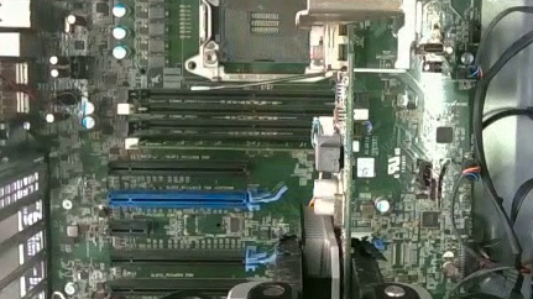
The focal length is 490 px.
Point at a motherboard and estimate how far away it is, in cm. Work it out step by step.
Location: (247, 51)
Endpoints: (1, 114), (475, 74)
Apparent span = √((475 − 1)² + (114 − 74)²) = 476 px
Actual span ≈ 29.7 cm
Depth = focal length × actual span / apparent span = 490 × 29.7 / 476 = 30.6 cm
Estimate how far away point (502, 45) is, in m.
0.332
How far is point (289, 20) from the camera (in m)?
0.314
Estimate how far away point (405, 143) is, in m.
0.326
